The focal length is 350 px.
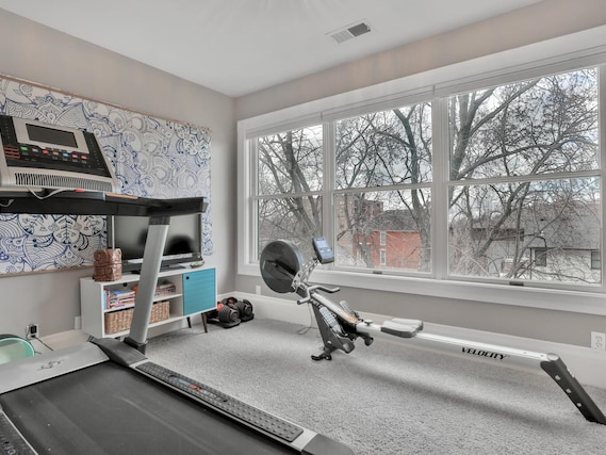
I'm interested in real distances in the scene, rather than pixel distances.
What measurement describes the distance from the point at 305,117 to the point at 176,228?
189cm

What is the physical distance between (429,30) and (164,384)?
3.35 m

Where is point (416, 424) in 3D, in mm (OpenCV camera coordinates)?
(650, 1124, 1986)

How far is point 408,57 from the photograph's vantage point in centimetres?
328

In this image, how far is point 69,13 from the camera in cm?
271

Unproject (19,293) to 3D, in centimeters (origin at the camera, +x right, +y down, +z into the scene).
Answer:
(-226, 53, 274)

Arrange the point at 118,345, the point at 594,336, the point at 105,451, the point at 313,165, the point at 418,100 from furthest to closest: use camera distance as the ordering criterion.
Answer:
the point at 313,165 → the point at 418,100 → the point at 594,336 → the point at 118,345 → the point at 105,451

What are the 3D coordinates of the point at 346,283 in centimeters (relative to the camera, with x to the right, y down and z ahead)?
(45, 59, 361)

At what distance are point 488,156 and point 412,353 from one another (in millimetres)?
1827

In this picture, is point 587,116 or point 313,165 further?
point 313,165

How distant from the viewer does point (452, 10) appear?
2.76m

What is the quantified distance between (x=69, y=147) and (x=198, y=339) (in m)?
2.50

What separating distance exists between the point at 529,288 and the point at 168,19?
11.8 ft

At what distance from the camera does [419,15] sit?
9.27ft

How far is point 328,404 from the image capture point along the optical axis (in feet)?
7.21

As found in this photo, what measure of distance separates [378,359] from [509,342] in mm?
1030

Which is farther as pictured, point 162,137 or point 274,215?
point 274,215

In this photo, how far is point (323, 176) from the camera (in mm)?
3922

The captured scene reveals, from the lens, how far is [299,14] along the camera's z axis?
2.80 meters

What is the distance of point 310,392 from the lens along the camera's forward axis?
2350 millimetres

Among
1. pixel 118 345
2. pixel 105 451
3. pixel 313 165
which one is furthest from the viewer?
pixel 313 165

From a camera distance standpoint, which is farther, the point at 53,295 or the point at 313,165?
the point at 313,165

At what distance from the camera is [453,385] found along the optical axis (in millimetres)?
2468
